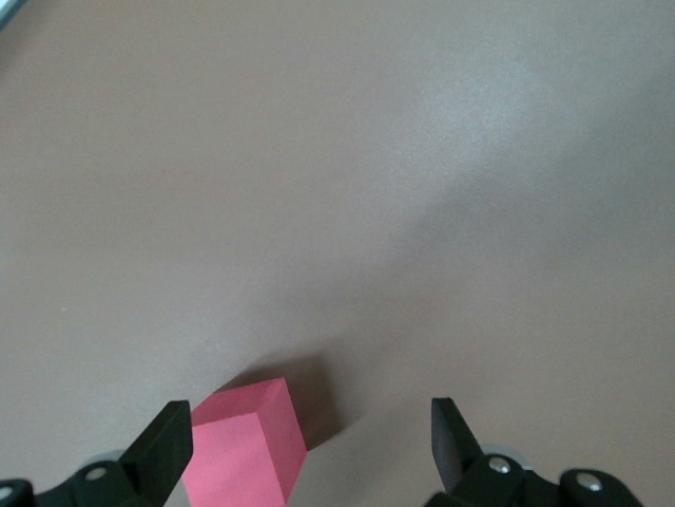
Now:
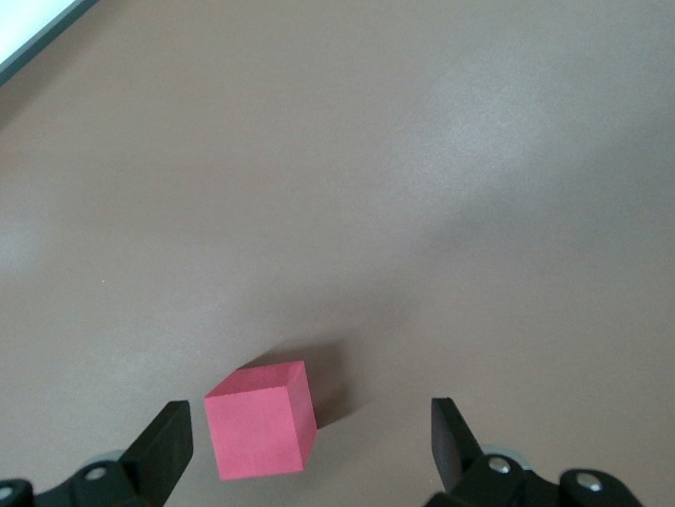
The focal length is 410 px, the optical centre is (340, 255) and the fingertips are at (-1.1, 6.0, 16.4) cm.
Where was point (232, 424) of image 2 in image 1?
[205, 458]
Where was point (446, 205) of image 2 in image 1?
[425, 189]
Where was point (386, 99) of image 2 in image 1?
[348, 79]
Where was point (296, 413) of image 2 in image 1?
[275, 440]
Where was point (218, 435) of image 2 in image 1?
[191, 472]
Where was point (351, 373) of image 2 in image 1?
[338, 386]
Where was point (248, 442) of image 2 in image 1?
[223, 477]
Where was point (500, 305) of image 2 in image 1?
[497, 296]
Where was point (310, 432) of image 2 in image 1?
[297, 457]
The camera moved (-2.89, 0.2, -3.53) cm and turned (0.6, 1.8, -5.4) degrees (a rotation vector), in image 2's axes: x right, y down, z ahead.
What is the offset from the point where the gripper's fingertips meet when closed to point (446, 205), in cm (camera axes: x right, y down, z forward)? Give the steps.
Match in image 1: (425, 189)
Lens distortion: small
Corrected for the turn = (425, 189) rotated by (-0.6, -1.8, 5.4) degrees = (417, 201)
Disparity in x = 417 - 446 = -29 px
Pixels from centre = 417 - 340 = 77 px
Depth = (focal length * move right - pixels from centre * move ahead) / disparity = (410 * (-2.89) - 77 * (-3.53)) / (-29) = (-1184.9 - (-271.81)) / (-29) = -913.09 / (-29) = 31.5 cm
Right of the camera = (x - centre x) * depth / focal length = (446 - 340) * 31.5 / 410 = 8.1 cm
Down from the camera = (y - centre y) * depth / focal length = (205 - 255) * 31.5 / 410 = -3.8 cm
From the fingertips = (right, down, depth) - fingertips = (8.1, -3.8, 31.5) - (-1.1, 6.0, 16.4) = (9.2, -9.8, 15.1) cm
Would the fingertips close on that exact spot? no
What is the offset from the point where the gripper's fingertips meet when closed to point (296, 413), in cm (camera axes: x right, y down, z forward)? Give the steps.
Match in image 1: (275, 440)
Lens distortion: small
Corrected for the turn = (275, 440) rotated by (-0.6, -1.8, 5.4) degrees = (244, 439)
Disparity in x = 244 - 296 = -52 px
Pixels from centre = 244 - 340 = -96 px
Depth = (focal length * move right - pixels from centre * move ahead) / disparity = (410 * (-2.89) - (-96) * (-3.53)) / (-52) = (-1184.9 - 338.88) / (-52) = -1523.78 / (-52) = 29.3 cm
Right of the camera = (x - centre x) * depth / focal length = (296 - 340) * 29.3 / 410 = -3.1 cm
Down from the camera = (y - centre y) * depth / focal length = (413 - 255) * 29.3 / 410 = 11.3 cm
From the fingertips = (right, down, depth) - fingertips = (-3.1, 11.3, 29.3) - (-1.1, 6.0, 16.4) = (-2.0, 5.3, 12.9) cm
Would the fingertips close on that exact spot? no
